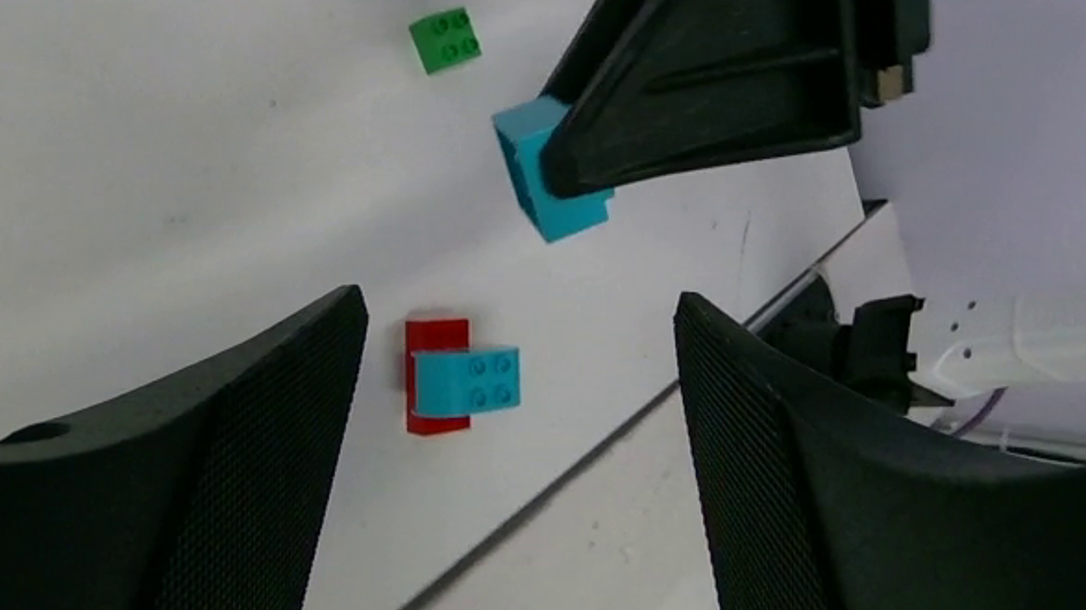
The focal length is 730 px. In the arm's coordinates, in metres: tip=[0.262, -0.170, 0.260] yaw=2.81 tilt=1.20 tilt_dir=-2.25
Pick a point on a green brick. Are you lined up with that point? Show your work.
Green brick: pixel (446, 43)
Going straight down, the gripper lands at: (184, 322)
Offset right in the picture ≈ 0.124 m
Offset up in the picture ≈ 0.169 m
Picture right, in the arm's axes = (cos(yaw), sin(yaw)) = (cos(2.81), sin(2.81)) = (-0.946, 0.326)
Picture up, in the arm's axes = (-sin(yaw), cos(yaw)) = (-0.326, -0.946)
Move = offset right × picture right + offset up × picture up = 0.124 × (-0.946, 0.326) + 0.169 × (-0.326, -0.946) = (-0.172, -0.119) m
New position = tip + move = (0.262, -0.170) + (-0.172, -0.119) = (0.090, -0.289) m
Length of the move = √((-0.172)² + (-0.119)²) = 0.209 m
Lined up (within 0.02 m)? 0.209 ≥ 0.02, so no
